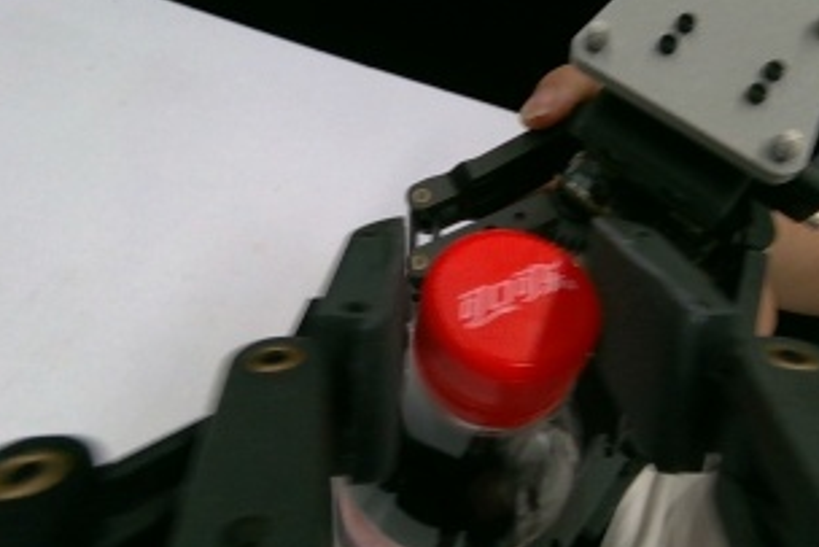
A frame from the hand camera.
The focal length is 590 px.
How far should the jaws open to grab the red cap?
About 33 mm.
